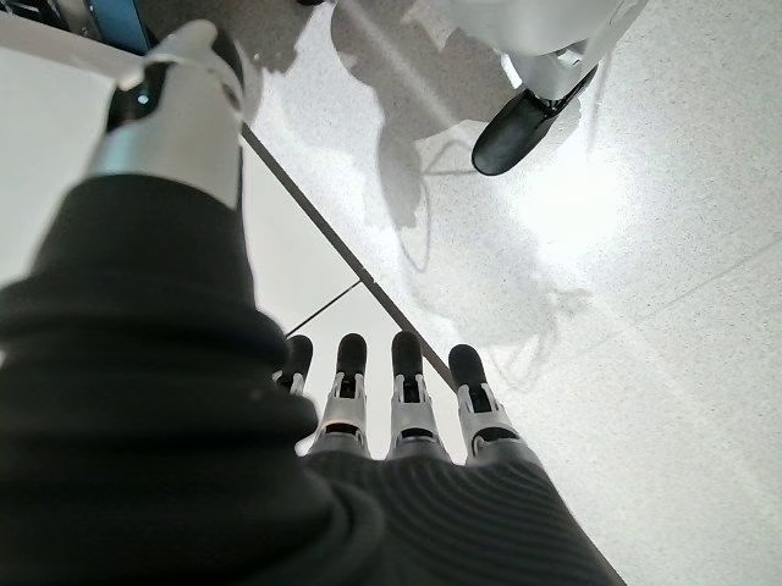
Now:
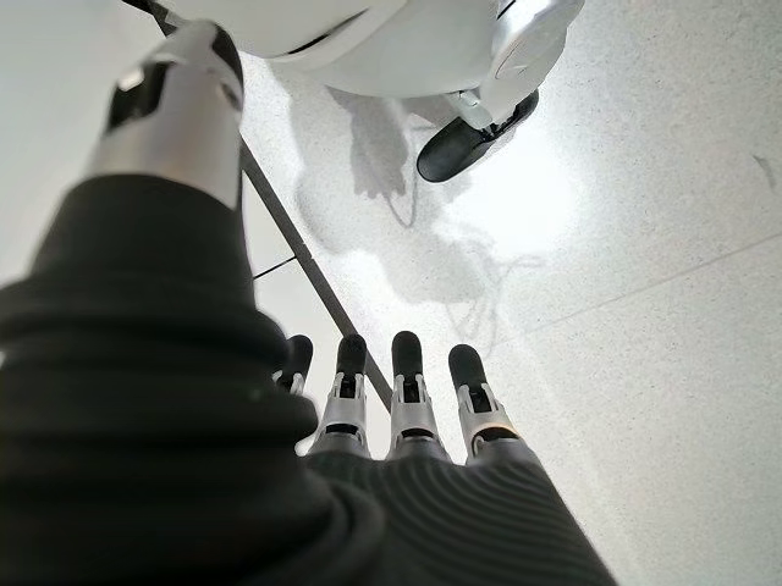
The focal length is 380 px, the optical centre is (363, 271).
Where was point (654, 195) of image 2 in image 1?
[757, 137]
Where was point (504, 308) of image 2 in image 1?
[604, 298]
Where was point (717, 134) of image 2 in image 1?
out of view
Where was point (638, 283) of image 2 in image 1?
[763, 240]
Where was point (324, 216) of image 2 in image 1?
[381, 236]
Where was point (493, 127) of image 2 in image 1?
[554, 100]
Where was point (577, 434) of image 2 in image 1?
[727, 433]
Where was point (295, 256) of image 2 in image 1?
[359, 282]
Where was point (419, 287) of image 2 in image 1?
[499, 292]
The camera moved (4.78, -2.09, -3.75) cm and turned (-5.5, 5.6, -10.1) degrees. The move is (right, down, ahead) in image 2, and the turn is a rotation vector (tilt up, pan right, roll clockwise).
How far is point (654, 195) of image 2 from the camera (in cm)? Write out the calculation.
In image 1: (757, 137)
Lens distortion: too large to triangulate
Depth by eye: about 52.3 cm
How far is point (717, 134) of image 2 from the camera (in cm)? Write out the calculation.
In image 1: out of view, so can't triangulate
Depth by eye: about 49.2 cm
